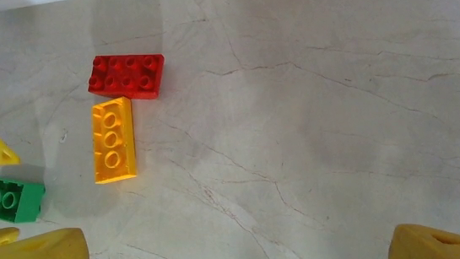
Is the orange lego located at (x=111, y=116) in the direction the gripper goes when it moves left in the camera image? Answer: yes
Measuring sideways from the orange lego located at (x=111, y=116), which edge of the frame, right or left, could a ruler reach in the shortest distance? Answer: left
If y increases upward from the bottom of the image, is the y of the red lego located at (x=132, y=77) minus the y of the orange lego located at (x=111, y=116) negative or positive? Answer: positive
With the camera turning rightward, would whatever is at the centre of the current view leave the shot earlier or later than the red lego located at (x=132, y=77)? Answer: later
